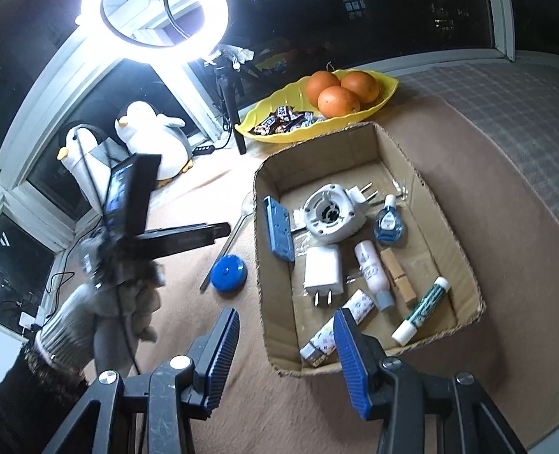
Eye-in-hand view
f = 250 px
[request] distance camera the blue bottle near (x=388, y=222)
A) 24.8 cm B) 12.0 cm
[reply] A
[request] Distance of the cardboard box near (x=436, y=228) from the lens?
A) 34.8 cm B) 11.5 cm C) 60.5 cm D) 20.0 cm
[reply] D
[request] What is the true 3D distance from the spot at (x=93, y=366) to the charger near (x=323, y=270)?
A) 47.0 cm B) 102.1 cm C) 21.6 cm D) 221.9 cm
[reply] A
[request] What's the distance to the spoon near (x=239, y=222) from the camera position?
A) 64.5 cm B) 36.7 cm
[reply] B
